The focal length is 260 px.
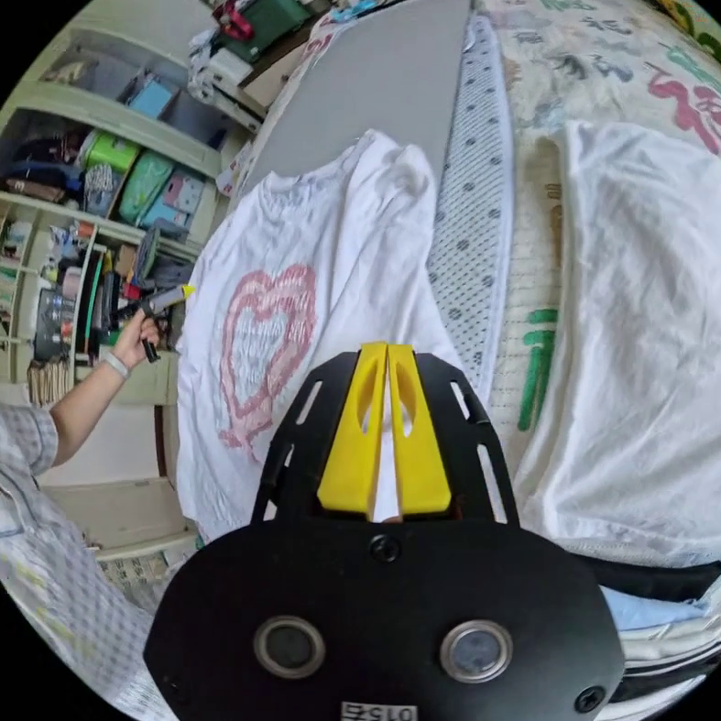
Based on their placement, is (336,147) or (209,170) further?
(209,170)

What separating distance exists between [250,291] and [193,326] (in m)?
0.20

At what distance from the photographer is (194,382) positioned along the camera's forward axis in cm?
53.2

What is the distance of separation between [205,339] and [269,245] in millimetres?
261

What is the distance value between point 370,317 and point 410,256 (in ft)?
0.26

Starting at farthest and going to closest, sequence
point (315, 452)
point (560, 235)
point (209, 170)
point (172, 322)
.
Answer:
1. point (172, 322)
2. point (209, 170)
3. point (560, 235)
4. point (315, 452)

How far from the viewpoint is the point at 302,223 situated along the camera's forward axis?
0.36m

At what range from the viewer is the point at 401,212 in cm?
26.6

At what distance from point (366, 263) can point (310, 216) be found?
0.15m

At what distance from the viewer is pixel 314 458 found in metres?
0.07

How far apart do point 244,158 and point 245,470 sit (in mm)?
1930

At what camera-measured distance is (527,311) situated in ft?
0.65

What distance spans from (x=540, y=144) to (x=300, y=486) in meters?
0.36

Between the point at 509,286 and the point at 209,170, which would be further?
the point at 209,170

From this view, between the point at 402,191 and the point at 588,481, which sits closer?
the point at 588,481

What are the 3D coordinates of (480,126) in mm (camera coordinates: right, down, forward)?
(137, -284, 214)

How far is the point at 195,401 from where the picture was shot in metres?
0.54

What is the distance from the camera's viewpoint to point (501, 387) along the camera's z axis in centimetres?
20.9

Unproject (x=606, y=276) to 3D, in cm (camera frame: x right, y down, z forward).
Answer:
(19.3, -6.7, 14.0)

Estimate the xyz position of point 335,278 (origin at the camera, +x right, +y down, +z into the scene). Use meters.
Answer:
(-0.032, -0.101, 0.314)

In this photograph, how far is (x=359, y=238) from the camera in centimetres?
30.0

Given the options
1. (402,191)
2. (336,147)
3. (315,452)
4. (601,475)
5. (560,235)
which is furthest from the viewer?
(336,147)

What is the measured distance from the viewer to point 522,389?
19.9cm
